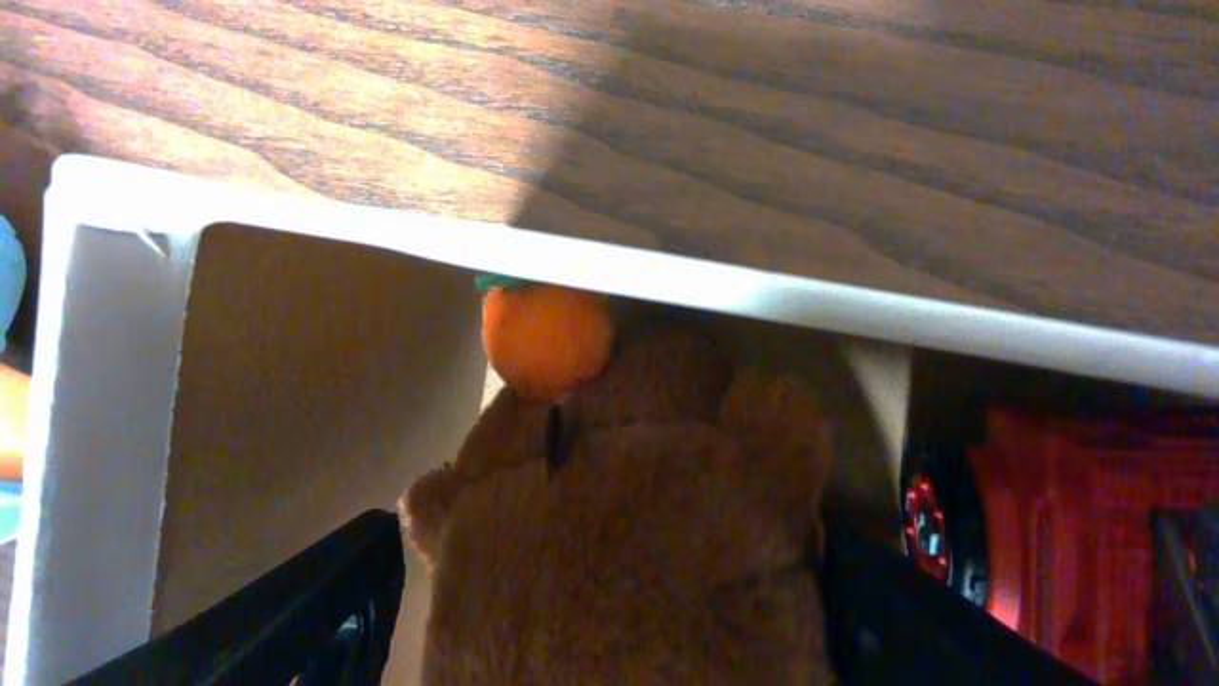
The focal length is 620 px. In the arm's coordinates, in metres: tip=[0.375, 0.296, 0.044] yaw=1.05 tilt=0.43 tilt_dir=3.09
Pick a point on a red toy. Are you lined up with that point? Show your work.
Red toy: pixel (1067, 534)
Where the gripper would land: (602, 567)
Offset right in the image ≈ 0.069 m
Offset up in the image ≈ 0.006 m
Image right, in the arm's axes = (cos(yaw), sin(yaw)) = (cos(1.05), sin(1.05)) = (0.498, 0.867)
Image up, in the arm's axes = (-sin(yaw), cos(yaw)) = (-0.867, 0.498)
Move = offset right · image right + offset up · image up = 0.069 · (0.498, 0.867) + 0.006 · (-0.867, 0.498) = (0.029, 0.063) m
Target = tip + move = (0.375, 0.296) + (0.029, 0.063) = (0.404, 0.359) m
Distance to move = √(0.029² + 0.063²) = 0.069 m
Lined up (within 0.02 m)? 0.069 ≥ 0.02, so no
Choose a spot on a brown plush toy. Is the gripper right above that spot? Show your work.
Brown plush toy: pixel (629, 515)
Where the gripper would land: (602, 567)
Offset right in the image ≈ 0.006 m
Offset up in the image ≈ 0.013 m
Image right, in the arm's axes = (cos(yaw), sin(yaw)) = (cos(1.05), sin(1.05)) = (0.498, 0.867)
Image up, in the arm's axes = (-sin(yaw), cos(yaw)) = (-0.867, 0.498)
Move = offset right · image right + offset up · image up = 0.006 · (0.498, 0.867) + 0.013 · (-0.867, 0.498) = (-0.008, 0.012) m
Target = tip + move = (0.375, 0.296) + (-0.008, 0.012) = (0.367, 0.308) m
Distance to move = √((-0.008)² + 0.012²) = 0.014 m
Lined up (within 0.02 m)? 0.014 < 0.02, so yes
